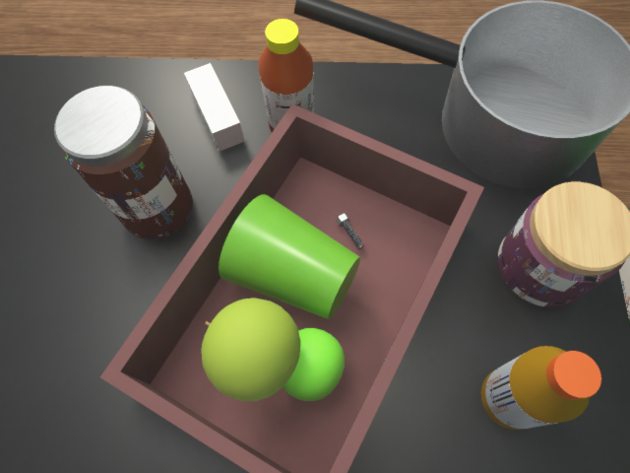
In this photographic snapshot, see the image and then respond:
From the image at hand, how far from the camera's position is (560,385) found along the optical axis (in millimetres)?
328

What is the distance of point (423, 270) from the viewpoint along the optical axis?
50.0 centimetres

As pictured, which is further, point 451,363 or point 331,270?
point 451,363

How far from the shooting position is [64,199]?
548 millimetres

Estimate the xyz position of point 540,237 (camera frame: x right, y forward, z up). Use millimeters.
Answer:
(184, 410, -1)

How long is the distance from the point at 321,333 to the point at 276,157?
17.7cm

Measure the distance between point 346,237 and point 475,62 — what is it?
0.258m

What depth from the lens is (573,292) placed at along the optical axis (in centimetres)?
43.6

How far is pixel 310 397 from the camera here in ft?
1.362

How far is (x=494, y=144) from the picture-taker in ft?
1.606

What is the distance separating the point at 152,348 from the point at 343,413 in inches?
6.91

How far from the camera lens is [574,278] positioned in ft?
1.354

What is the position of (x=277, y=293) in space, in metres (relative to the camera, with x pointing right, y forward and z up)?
(-0.033, 0.437, -0.049)

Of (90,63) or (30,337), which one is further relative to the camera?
(90,63)

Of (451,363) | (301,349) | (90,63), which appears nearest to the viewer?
(301,349)

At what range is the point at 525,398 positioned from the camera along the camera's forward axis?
361 millimetres

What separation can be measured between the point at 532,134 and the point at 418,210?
0.129 m

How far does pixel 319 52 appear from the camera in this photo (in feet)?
5.623

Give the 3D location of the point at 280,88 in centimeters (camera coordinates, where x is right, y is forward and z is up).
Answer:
(-3.4, 48.9, 14.4)

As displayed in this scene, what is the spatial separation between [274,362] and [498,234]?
0.284 m

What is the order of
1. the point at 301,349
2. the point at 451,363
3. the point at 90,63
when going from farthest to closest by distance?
the point at 90,63, the point at 451,363, the point at 301,349

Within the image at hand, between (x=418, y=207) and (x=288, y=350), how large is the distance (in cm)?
22.7
